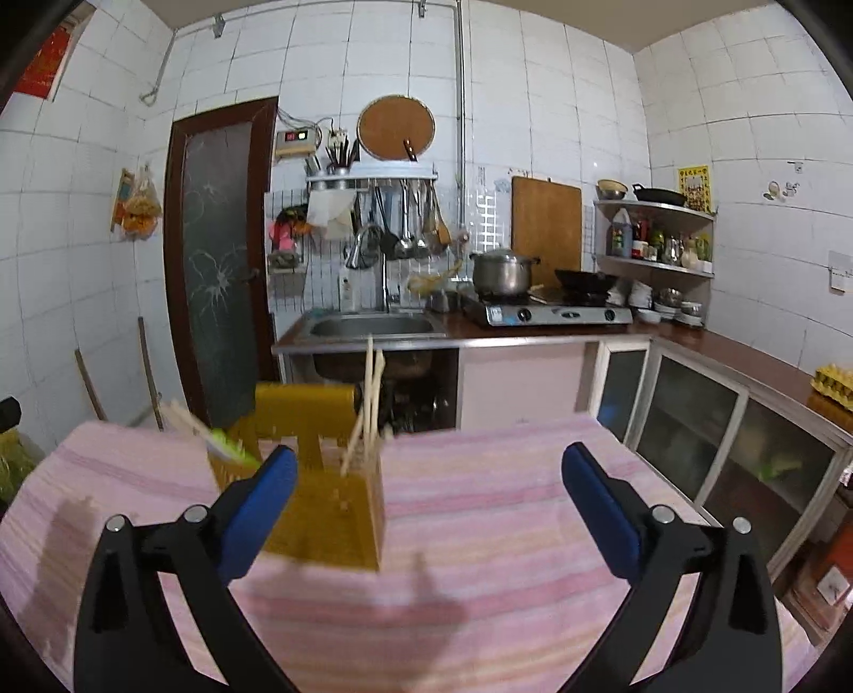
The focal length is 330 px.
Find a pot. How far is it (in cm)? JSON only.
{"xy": [501, 273], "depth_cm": 121.2}
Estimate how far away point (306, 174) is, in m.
1.32
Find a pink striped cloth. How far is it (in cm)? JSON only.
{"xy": [493, 590], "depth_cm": 24.3}
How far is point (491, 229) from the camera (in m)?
1.54
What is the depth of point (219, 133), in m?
1.17
